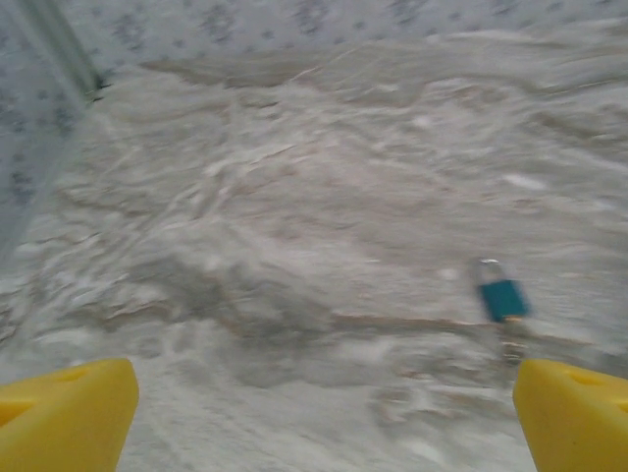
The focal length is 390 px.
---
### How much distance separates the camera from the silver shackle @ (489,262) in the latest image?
0.274 metres

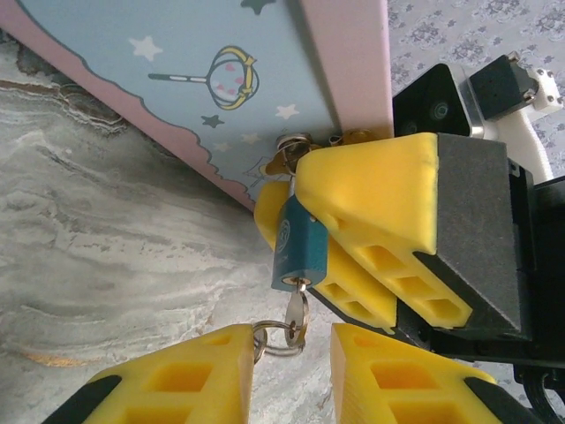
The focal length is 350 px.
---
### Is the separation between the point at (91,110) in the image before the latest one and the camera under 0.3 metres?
no

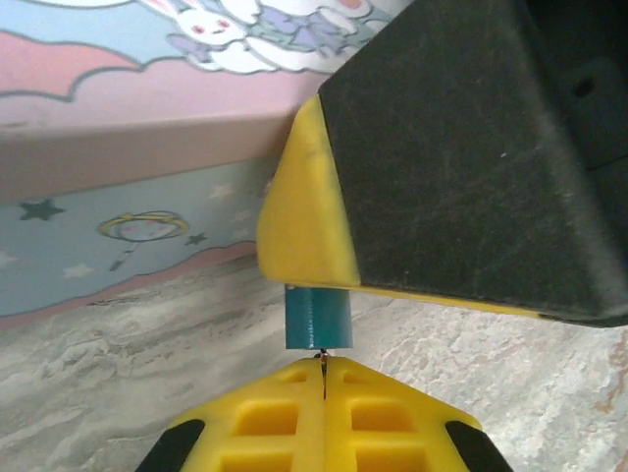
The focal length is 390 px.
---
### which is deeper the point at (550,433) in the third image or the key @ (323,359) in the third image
the point at (550,433) in the third image

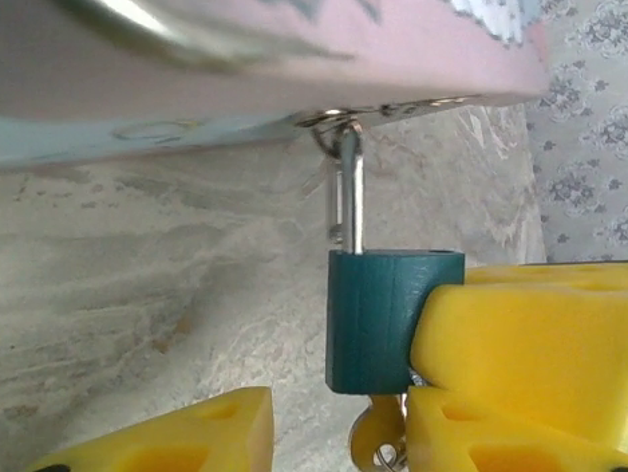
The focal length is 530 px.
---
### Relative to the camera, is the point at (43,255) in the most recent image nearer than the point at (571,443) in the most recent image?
no

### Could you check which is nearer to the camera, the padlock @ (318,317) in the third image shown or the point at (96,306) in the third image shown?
the padlock @ (318,317) in the third image shown

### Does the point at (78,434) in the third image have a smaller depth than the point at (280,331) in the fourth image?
yes

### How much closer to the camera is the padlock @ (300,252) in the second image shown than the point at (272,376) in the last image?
0.058 metres

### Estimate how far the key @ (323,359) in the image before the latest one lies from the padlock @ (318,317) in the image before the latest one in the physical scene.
0.010 metres

